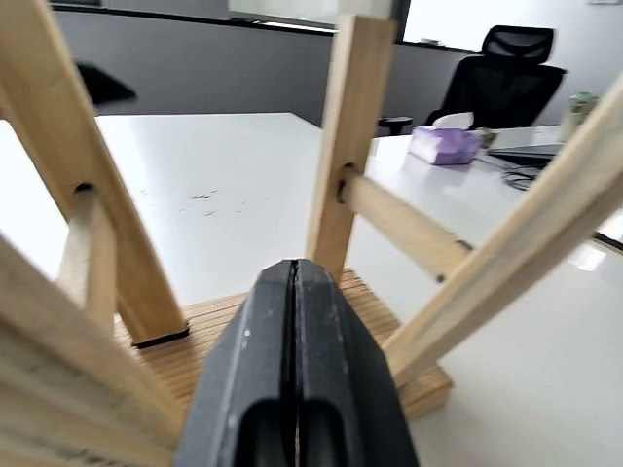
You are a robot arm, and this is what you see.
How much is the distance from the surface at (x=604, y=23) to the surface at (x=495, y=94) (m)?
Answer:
0.72 m
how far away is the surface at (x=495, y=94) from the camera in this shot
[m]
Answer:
1.44 m
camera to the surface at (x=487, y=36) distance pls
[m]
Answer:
1.39 m
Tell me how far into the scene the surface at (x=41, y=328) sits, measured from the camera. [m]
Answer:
0.07 m
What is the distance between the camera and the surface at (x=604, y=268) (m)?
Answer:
0.39 m
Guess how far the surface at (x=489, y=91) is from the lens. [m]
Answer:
1.45 m
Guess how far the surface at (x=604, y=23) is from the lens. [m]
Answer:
1.44 m
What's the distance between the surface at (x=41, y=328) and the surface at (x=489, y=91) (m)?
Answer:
1.87 m
